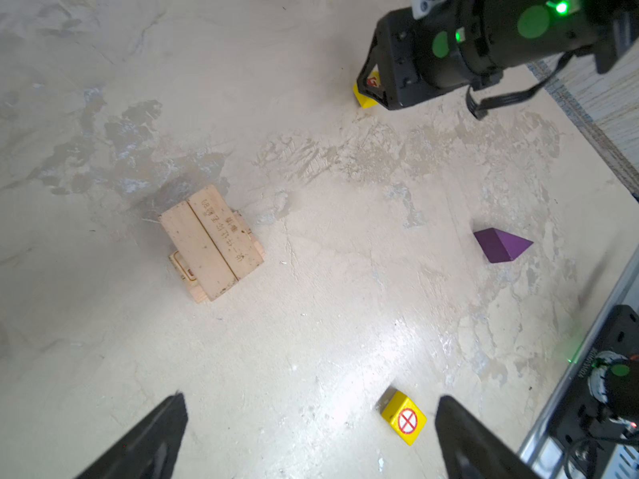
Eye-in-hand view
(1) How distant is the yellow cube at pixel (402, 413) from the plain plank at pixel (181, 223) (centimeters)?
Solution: Roughly 25.7 cm
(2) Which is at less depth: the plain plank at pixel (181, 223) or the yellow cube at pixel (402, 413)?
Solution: The plain plank
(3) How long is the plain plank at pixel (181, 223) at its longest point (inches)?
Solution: Roughly 2.9 in
